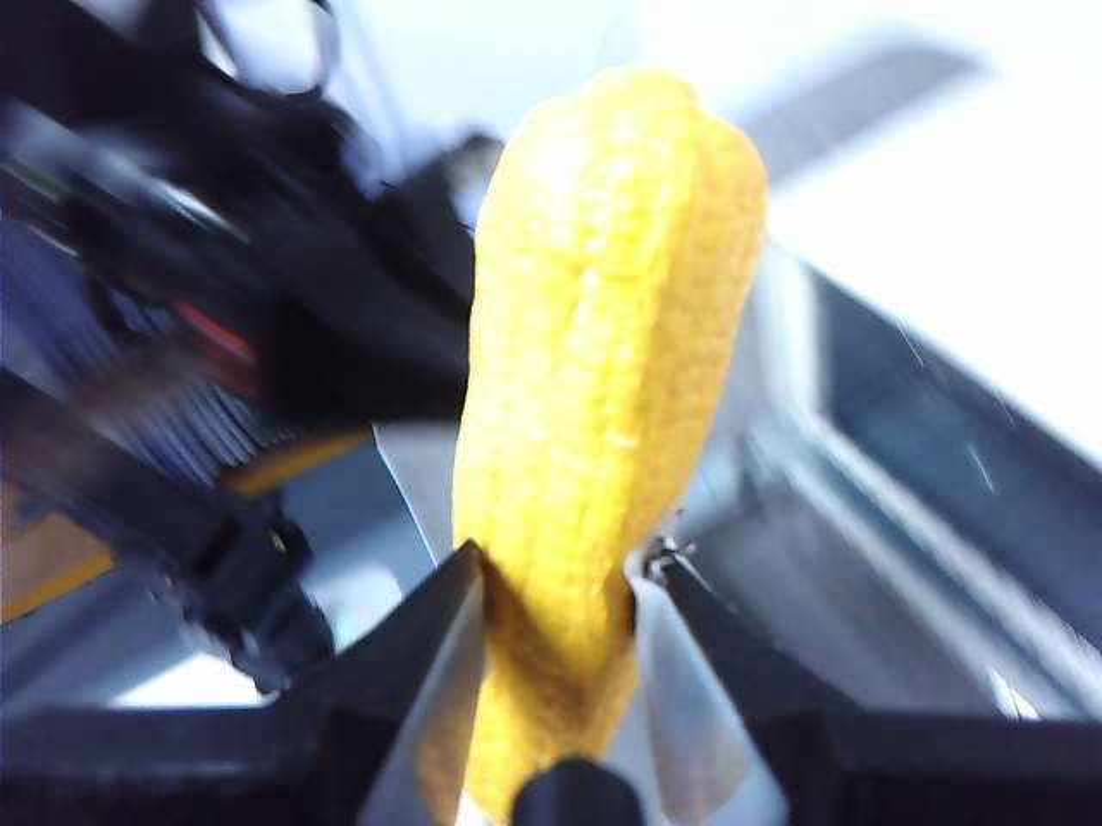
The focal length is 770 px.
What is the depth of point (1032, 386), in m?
0.329
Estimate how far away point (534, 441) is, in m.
0.110
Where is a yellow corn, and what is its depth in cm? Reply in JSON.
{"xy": [603, 345], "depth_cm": 10.2}
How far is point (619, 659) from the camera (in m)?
0.123
